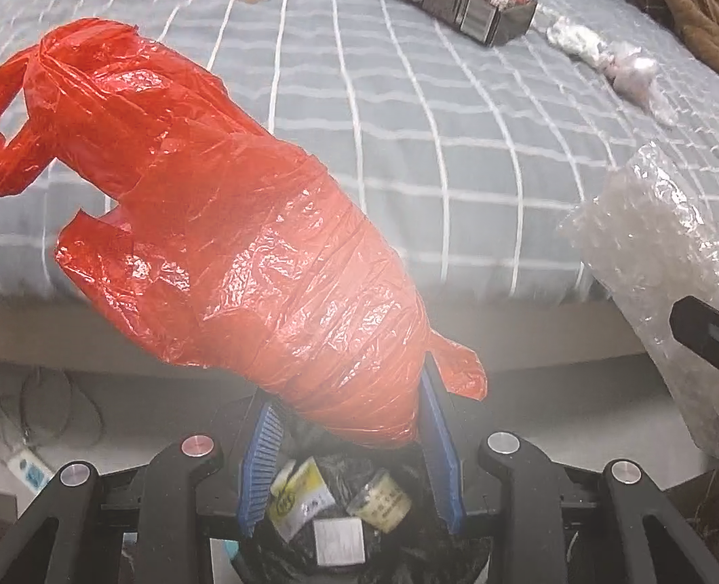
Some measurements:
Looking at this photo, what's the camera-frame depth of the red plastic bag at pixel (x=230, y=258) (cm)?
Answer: 9.1 cm
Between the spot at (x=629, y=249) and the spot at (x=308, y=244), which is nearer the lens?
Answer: the spot at (x=308, y=244)
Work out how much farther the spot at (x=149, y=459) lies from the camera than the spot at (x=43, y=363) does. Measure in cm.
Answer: 20.7 cm
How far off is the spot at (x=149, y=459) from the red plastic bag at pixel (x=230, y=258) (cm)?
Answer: 64.0 cm
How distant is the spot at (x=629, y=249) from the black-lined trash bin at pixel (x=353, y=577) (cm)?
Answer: 52.4 cm
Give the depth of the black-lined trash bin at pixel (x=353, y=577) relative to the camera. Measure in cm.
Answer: 46.2 cm
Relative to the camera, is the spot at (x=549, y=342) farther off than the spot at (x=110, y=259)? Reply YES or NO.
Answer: YES
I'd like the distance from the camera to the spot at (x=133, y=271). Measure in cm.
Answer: 9.0 cm
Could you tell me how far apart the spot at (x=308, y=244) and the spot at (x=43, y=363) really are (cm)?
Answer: 44.9 cm
